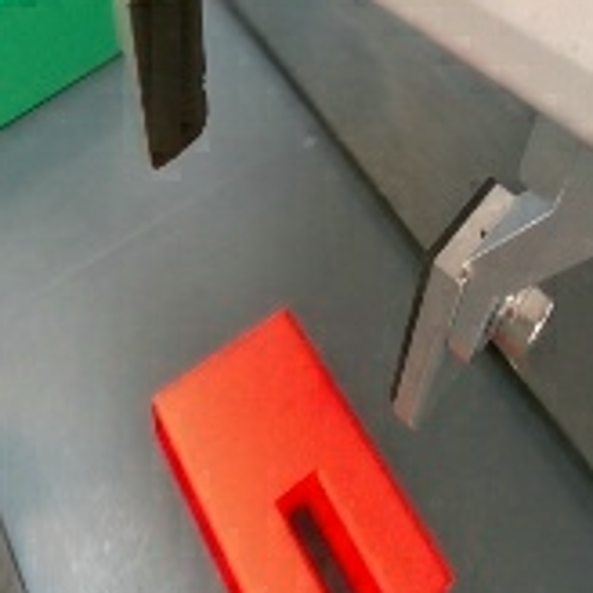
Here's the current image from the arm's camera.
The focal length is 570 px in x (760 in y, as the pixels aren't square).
Question: By what amount is the spot at <222, 157> deeper than the spot at <168, 66>?
1) 24.2 cm
2) 14.8 cm
Answer: 2)

Question: Which is nearer in depth, the spot at <522, 276> or the spot at <489, 356>?
1) the spot at <522, 276>
2) the spot at <489, 356>
Answer: 1)

Question: Answer this for the image: the spot at <403, 92> closer to the camera than the spot at <457, 547>?
1) No
2) Yes
Answer: 1)

Question: depth of the spot at <359, 298>
1) 27.0 cm
2) 40.7 cm
3) 11.9 cm
4) 17.9 cm
Answer: 1)

